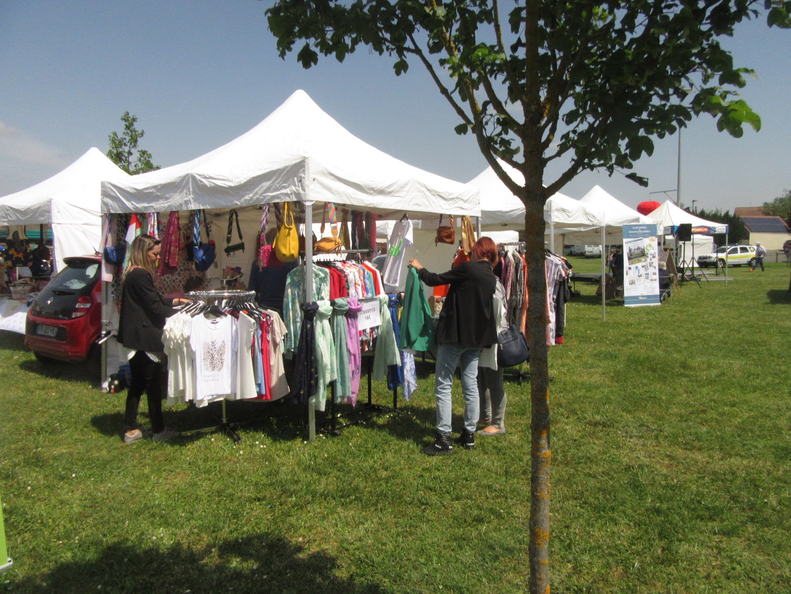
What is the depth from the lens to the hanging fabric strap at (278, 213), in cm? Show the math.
Edges: (276, 202), (279, 228)
Actual size across the line of sight ≈ 29.5 cm
Size in pixels = √((279 − 276)² + (228 − 202)²) = 26 px
Focal length ≈ 530 px
Distance from the camera = focal length × actual size / size in pixels = 530 × 29.5 / 26 = 601.3 cm
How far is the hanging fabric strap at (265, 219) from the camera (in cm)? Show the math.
Edges: (267, 203), (263, 238)
Actual size across the line of sight ≈ 38.9 cm
Size in pixels = √((267 − 263)² + (238 − 203)²) = 35 px
Distance from the camera = focal length × actual size / size in pixels = 530 × 38.9 / 35 = 589.1 cm
